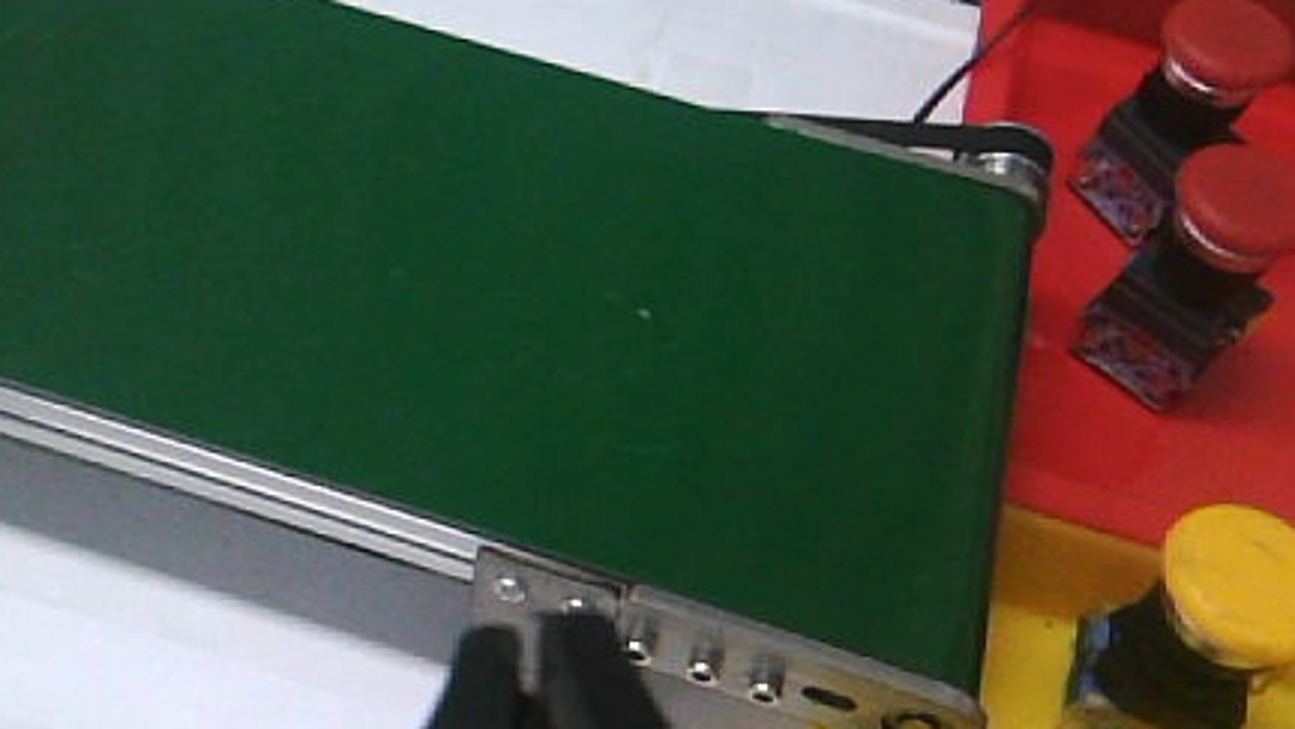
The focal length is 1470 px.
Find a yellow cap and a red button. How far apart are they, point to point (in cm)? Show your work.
Yellow cap: pixel (1248, 586), depth: about 32.3 cm
Red button: pixel (1248, 205), depth: about 38.9 cm
Difference in the image plane: about 9.4 cm
Depth difference = 38.9 - 32.3 = 6.6 cm
Straight-line distance = sqrt(difference in the image plane^2 + depth difference^2) = sqrt(9.4^2 + 6.6^2) = 11.5 cm
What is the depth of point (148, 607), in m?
0.381
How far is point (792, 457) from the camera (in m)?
0.342
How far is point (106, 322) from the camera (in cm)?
34.5
